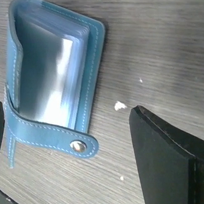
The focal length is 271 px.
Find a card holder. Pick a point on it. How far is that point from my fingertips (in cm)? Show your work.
Where the fingertips would meet: pixel (66, 109), depth ≈ 14.9 cm
Card holder: pixel (55, 78), depth ≈ 19.4 cm
Forward = object depth - fingertip depth = 19.4 - 14.9 = 4.5 cm
Right of the fingertips ≈ -0.9 cm
Down from the fingertips ≈ -1.7 cm
Straight-line distance = √(forward² + right² + down²) = √(4.5² + (-0.9)² + (-1.7)²) = 4.9 cm
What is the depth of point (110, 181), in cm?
22.2
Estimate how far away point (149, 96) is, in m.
0.171
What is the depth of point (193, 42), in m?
0.142
